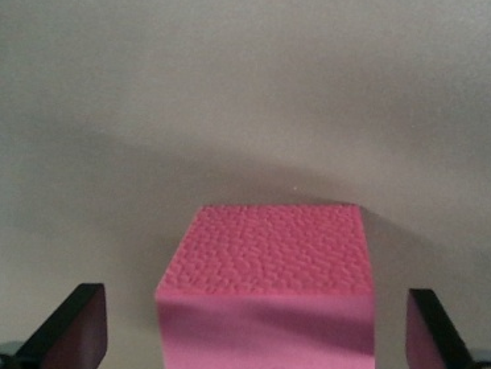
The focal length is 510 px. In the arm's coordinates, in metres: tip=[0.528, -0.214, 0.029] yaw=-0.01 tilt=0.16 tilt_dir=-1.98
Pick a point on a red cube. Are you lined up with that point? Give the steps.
Red cube: pixel (265, 319)
Where the gripper would land: (257, 313)
Offset right in the image ~ 0.005 m
Offset up in the image ~ 0.013 m
Image right, in the arm's axes = (cos(yaw), sin(yaw)) = (cos(-0.01), sin(-0.01)) = (1.000, -0.010)
Image up, in the arm's axes = (-sin(yaw), cos(yaw)) = (0.010, 1.000)
Move = offset right * image right + offset up * image up = 0.005 * (1.000, -0.010) + 0.013 * (0.010, 1.000) = (0.005, 0.013) m
Target = tip + move = (0.528, -0.214) + (0.005, 0.013) = (0.533, -0.201) m
Length of the move = sqrt(0.005**2 + 0.013**2) = 0.014 m
Lined up (within 0.02 m)? 0.014 < 0.02, so yes
